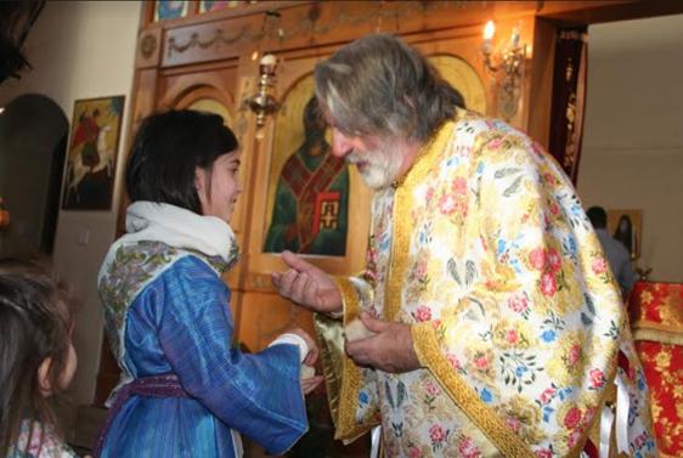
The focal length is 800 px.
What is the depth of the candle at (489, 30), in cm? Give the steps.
Edges: (491, 20), (487, 40)
Actual span ≈ 11.6 cm
Span in pixels = √((491 − 487)² + (40 − 20)²) = 20 px
Distance = focal length × actual span ÷ span in pixels = 800 × 11.6 ÷ 20 = 464.0 cm
